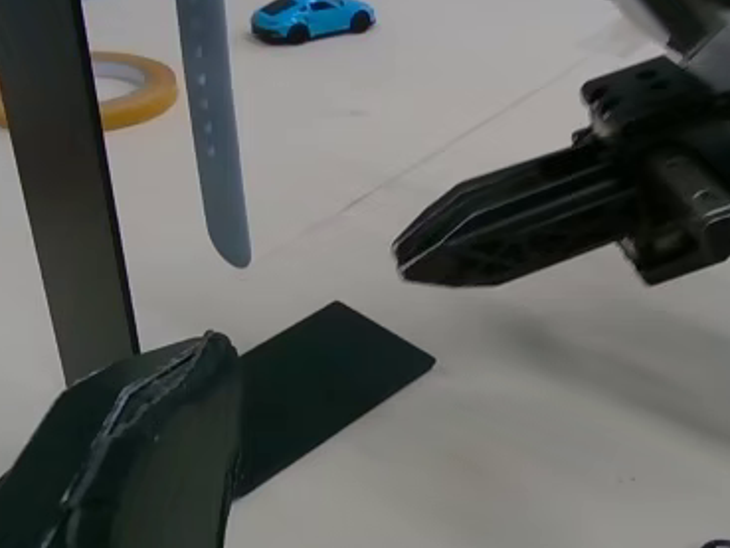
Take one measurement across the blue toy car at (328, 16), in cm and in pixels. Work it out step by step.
Physical size ≈ 9.7 cm
Opposite edges: (252, 16), (374, 16)
Size in the image = 374 − 252 = 122 px
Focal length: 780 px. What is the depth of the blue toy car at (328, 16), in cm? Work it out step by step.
Depth = focal length × physical size ÷ size in the image = 780 × 9.7 ÷ 122 = 62.0 cm
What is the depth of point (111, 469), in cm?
6.2
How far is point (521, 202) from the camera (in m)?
0.23
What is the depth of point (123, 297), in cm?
16.1
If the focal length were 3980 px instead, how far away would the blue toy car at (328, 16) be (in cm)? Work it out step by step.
Depth = focal length × physical size ÷ size in the image = 3980 × 9.7 ÷ 122 = 316.4 cm
